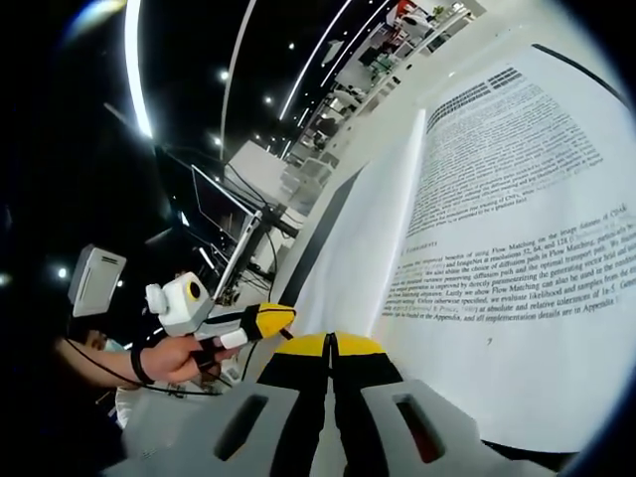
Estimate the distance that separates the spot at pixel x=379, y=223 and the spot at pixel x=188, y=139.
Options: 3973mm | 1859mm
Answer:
3973mm
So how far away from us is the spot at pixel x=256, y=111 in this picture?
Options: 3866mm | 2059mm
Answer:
3866mm
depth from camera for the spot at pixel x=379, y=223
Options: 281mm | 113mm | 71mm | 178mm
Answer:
178mm
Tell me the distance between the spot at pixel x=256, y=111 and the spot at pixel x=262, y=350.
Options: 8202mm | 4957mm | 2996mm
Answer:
4957mm
